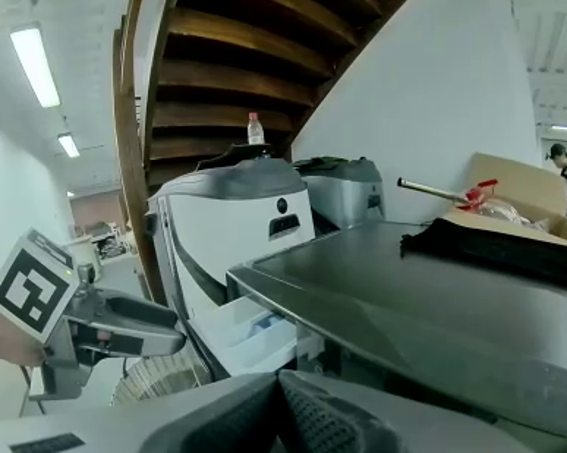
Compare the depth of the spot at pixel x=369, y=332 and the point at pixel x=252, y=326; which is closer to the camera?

The spot at pixel x=369, y=332 is in front.

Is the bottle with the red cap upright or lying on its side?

The bottle is upright.

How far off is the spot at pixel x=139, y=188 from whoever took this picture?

Approximately 1.340 metres.

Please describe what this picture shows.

The picture shows an indoor workspace with a dark, glossy table, white and grey machines beneath a wooden staircase, an open cardboard box, and parts of a robotic gripper in the foreground.

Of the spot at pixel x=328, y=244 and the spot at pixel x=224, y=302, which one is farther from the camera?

The spot at pixel x=224, y=302, I'd say.

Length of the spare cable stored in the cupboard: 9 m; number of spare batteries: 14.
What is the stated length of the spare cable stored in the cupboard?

9 m

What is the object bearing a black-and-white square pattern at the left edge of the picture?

A fiducial marker

